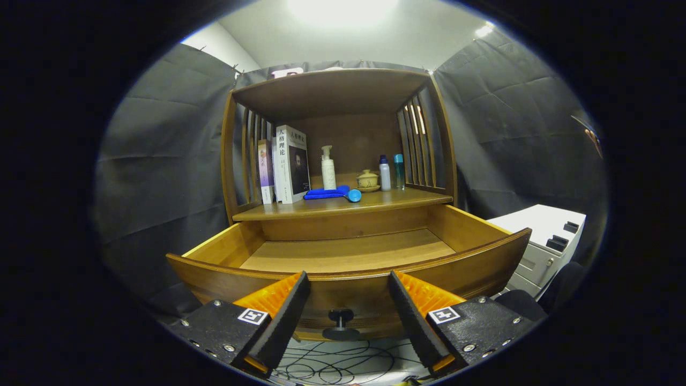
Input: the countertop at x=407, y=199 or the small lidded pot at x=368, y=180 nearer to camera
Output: Closer: the countertop
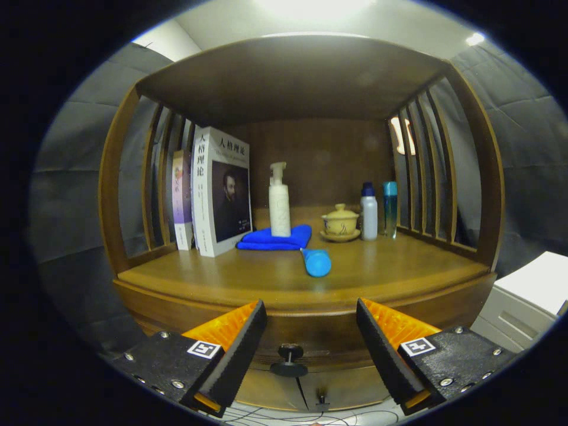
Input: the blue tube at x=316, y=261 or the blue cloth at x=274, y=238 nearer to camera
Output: Closer: the blue tube
